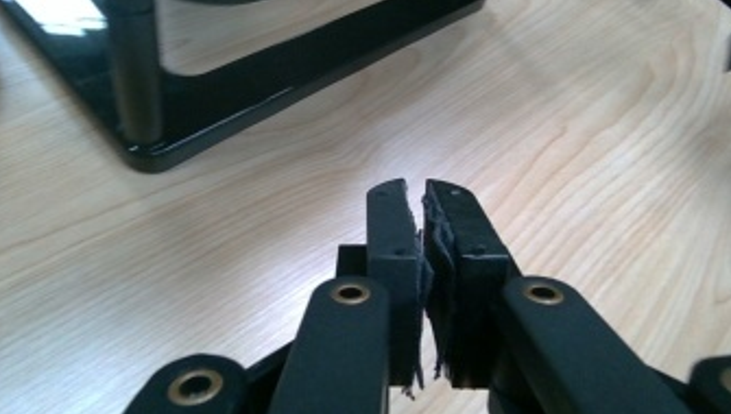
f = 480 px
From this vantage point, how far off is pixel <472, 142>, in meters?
It's roughly 0.265 meters from the lens.

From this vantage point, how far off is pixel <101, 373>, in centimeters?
Roughly 15.6 centimeters.

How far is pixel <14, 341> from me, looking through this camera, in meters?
0.154 meters or so.

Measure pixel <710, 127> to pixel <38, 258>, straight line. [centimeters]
About 42.3 centimeters, straight-line.

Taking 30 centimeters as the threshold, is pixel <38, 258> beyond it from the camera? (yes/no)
no

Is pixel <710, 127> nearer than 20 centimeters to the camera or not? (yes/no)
no

